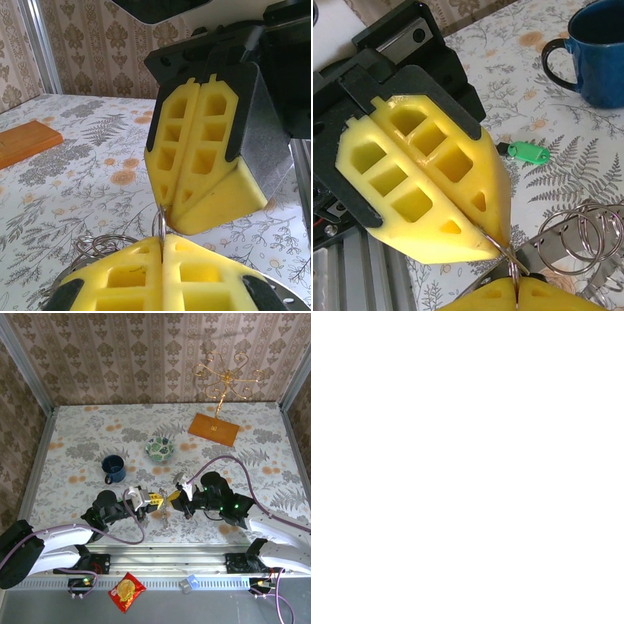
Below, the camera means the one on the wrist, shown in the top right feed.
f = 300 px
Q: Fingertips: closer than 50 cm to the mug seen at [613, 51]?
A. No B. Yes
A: B.
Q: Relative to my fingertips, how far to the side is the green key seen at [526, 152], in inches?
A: Right: 0.6 in.
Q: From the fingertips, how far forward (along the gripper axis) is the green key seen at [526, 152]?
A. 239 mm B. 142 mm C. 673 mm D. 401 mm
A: A.
